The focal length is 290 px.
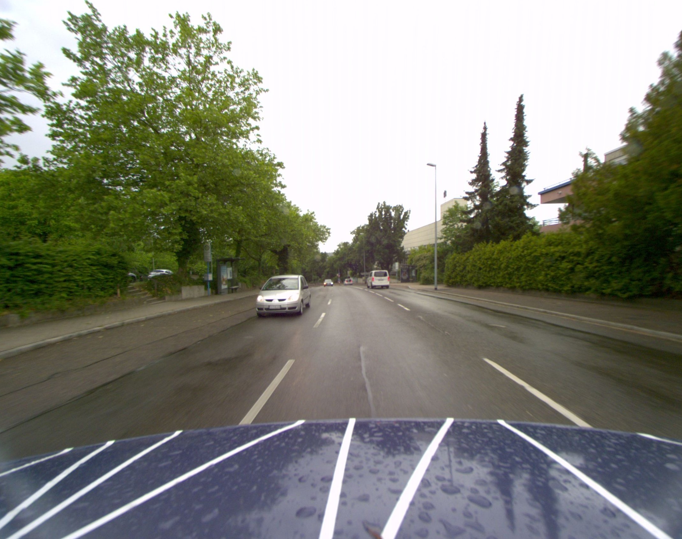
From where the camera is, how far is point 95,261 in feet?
38.1

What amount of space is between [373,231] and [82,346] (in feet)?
165

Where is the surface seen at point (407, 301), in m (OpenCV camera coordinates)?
(3.59, 1.73, 15.19)

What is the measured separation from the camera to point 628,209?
7.18 metres

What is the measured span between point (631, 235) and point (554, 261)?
4.21 m

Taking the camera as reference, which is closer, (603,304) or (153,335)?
(153,335)

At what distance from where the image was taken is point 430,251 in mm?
43238

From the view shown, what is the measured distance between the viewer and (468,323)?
8.81 m

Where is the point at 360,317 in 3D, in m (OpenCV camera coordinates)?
(0.74, 1.75, 10.45)

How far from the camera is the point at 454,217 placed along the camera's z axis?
34.6m

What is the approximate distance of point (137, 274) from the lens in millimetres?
15380

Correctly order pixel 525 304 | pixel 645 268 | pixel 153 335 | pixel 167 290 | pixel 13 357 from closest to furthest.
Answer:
pixel 13 357 < pixel 153 335 < pixel 645 268 < pixel 525 304 < pixel 167 290

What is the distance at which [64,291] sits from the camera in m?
10.3

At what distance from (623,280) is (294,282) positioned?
12372 millimetres

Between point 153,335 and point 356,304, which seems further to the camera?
point 356,304

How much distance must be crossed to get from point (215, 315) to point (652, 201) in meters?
14.7

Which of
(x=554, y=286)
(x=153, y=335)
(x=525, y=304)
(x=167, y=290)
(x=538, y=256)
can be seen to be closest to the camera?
(x=153, y=335)

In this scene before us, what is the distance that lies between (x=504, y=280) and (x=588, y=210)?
9.27 m

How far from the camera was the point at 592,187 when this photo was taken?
8.04 m

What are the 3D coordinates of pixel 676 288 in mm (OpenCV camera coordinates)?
(10151, 583, 8297)

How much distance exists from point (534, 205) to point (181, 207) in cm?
2382

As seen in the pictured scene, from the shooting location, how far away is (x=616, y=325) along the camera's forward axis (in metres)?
7.65

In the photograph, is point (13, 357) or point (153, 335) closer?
point (13, 357)
